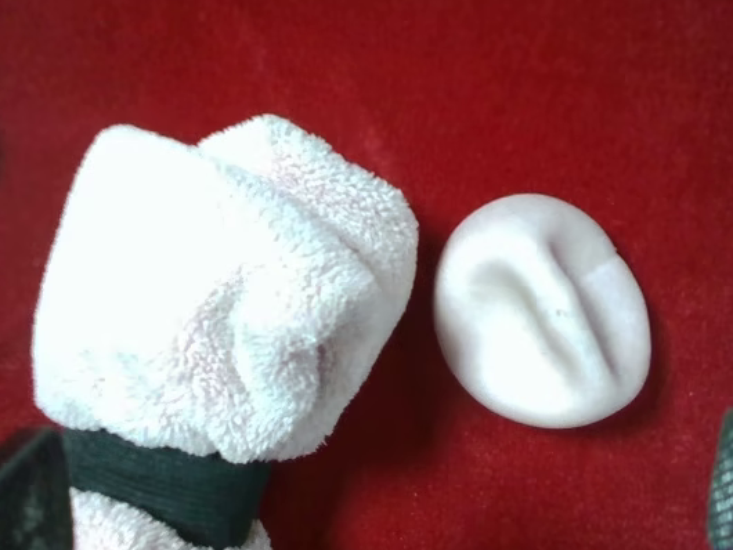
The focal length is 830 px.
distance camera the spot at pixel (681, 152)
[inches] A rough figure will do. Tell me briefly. The camera sees the spot at pixel (681, 152) at a depth of 11 in.
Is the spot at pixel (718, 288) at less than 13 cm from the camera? No.
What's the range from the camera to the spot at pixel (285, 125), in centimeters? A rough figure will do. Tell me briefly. The range from the camera to the spot at pixel (285, 125) is 22 cm.
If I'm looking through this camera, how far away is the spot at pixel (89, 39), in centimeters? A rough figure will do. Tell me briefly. The spot at pixel (89, 39) has a depth from the camera of 29 cm.
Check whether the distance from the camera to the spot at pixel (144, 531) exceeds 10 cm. Yes.
